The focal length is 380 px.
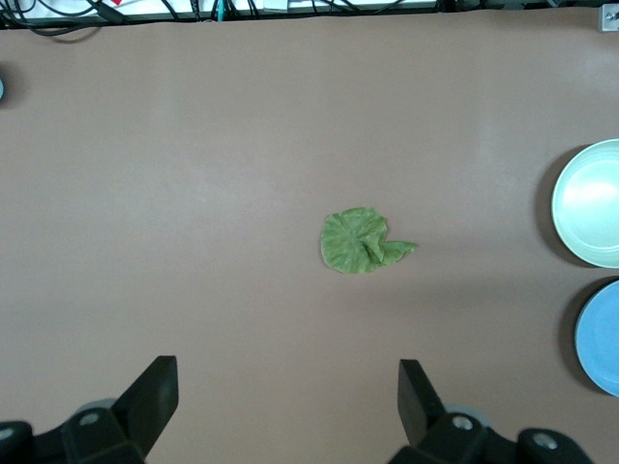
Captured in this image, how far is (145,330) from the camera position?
63.2 centimetres

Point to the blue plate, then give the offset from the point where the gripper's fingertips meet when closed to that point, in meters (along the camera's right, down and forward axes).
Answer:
(600,338), offset (0.477, 0.104, 0.439)

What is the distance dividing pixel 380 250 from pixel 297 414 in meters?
0.312

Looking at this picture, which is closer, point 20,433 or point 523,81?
point 20,433

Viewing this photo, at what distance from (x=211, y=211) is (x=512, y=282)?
0.510m

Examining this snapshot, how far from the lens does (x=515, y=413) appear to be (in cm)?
62.6

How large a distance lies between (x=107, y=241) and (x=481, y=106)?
65.3cm

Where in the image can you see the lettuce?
(360, 242)

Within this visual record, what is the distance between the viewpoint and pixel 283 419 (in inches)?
25.00

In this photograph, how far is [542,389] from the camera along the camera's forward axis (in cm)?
62.3

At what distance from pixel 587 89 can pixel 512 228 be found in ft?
0.822

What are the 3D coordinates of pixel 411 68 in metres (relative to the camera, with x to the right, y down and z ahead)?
(0.159, -0.271, 0.600)

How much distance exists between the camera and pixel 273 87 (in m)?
0.607

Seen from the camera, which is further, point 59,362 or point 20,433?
point 59,362

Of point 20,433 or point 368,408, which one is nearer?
point 20,433

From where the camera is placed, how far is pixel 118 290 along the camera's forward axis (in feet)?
2.066

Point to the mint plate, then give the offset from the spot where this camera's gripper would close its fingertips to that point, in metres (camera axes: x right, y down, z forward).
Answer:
[592,203], offset (0.459, -0.115, 0.431)

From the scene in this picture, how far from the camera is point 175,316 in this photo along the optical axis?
0.630m

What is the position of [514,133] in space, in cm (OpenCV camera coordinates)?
(32.6, -16.6, 60.2)

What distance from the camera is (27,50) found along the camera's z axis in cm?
61.3
